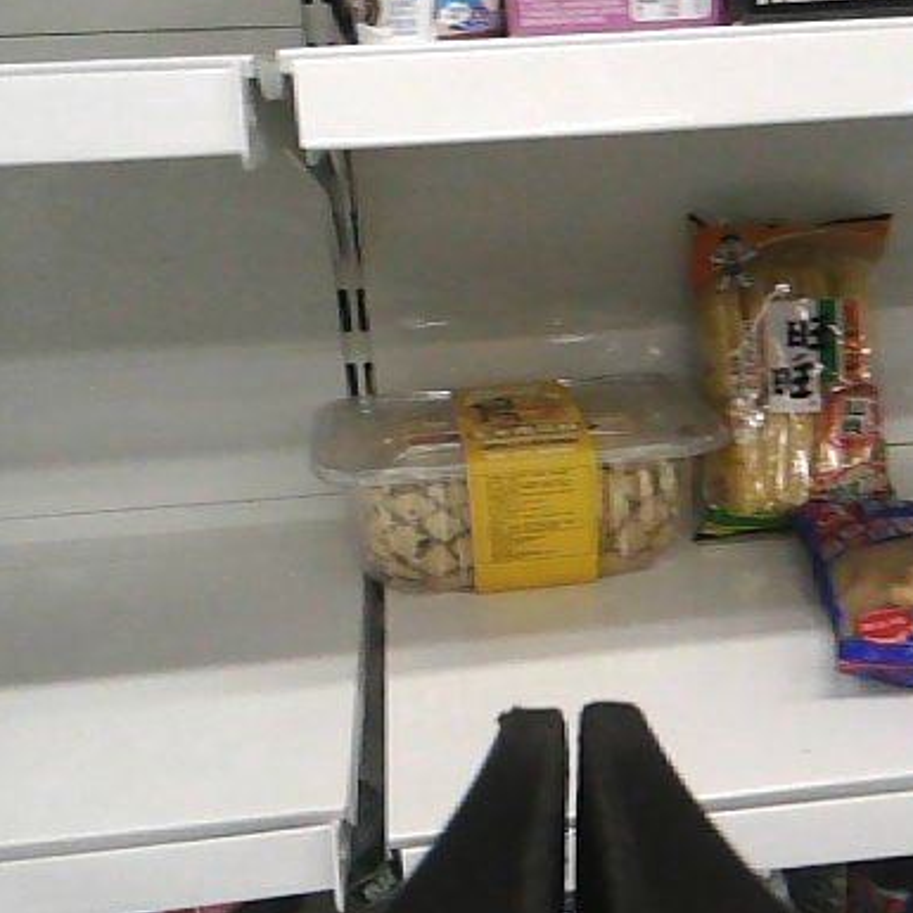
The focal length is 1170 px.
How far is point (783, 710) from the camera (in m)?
0.558
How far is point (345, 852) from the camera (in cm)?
49.7
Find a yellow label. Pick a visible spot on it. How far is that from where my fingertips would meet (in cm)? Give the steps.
Where the fingertips would meet: at (569, 791), depth ≈ 12.0 cm
Yellow label: at (530, 449), depth ≈ 64.9 cm
Forward = object depth − fingertip depth = 64.9 − 12.0 = 52.9 cm
Right of the fingertips ≈ -2.2 cm
Down from the fingertips ≈ -5.7 cm
Straight-line distance = √(forward² + right² + down²) = √(52.9² + (-2.2)² + (-5.7)²) = 53.3 cm
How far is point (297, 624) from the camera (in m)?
0.669
